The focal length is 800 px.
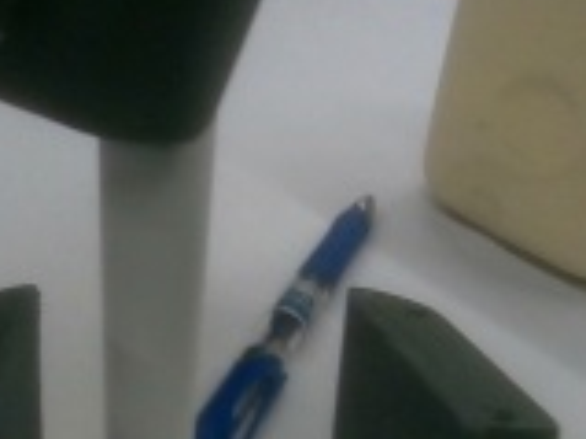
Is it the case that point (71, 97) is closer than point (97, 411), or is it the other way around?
point (71, 97)

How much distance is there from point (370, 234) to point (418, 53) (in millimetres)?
153

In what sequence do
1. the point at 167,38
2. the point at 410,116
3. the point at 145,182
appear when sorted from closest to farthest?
the point at 167,38
the point at 145,182
the point at 410,116

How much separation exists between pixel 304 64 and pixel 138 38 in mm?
322

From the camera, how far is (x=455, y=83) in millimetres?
263

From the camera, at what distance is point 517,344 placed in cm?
24.1

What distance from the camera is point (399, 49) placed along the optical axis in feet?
1.327

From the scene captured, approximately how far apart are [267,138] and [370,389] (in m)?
0.236

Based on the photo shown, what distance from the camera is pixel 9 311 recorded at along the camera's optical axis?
0.293 ft

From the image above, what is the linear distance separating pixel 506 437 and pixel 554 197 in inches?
7.32

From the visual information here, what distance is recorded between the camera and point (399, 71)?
0.384 meters

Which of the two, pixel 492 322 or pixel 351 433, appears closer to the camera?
pixel 351 433

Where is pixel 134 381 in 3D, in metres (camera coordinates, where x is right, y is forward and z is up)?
(-0.022, 0.106, -0.022)

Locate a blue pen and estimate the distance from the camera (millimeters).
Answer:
(281, 352), 215 millimeters

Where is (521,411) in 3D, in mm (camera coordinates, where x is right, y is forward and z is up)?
(20, 78, -18)

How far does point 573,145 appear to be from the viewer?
24.1 centimetres

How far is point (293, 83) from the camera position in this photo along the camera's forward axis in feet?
1.202

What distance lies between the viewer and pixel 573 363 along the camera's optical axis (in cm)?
23.7
